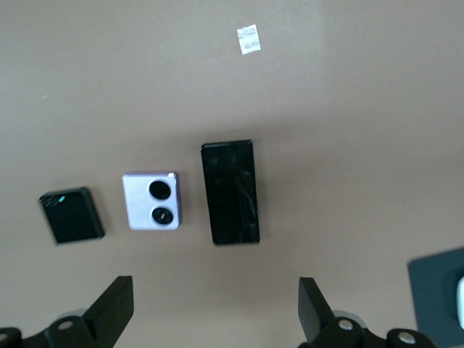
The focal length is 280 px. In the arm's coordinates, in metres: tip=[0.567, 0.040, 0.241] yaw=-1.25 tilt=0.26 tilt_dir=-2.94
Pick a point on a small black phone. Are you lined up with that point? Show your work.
Small black phone: pixel (228, 161)
Spot straight below the gripper: (231, 165)
Offset right in the picture ≈ -0.005 m
Offset up in the picture ≈ 0.005 m
Picture right, in the arm's axes = (cos(yaw), sin(yaw)) = (cos(-1.25), sin(-1.25)) = (0.315, -0.949)
Picture up, in the arm's axes = (-sin(yaw), cos(yaw)) = (0.949, 0.315)
Move = offset right * picture right + offset up * picture up = -0.005 * (0.315, -0.949) + 0.005 * (0.949, 0.315) = (0.003, 0.006) m
Goal = tip + move = (0.567, 0.040) + (0.003, 0.006) = (0.570, 0.046) m
Length of the move = sqrt(0.003^2 + 0.006^2) = 0.007 m
Lined up (within 0.02 m)? 0.007 < 0.02, so yes
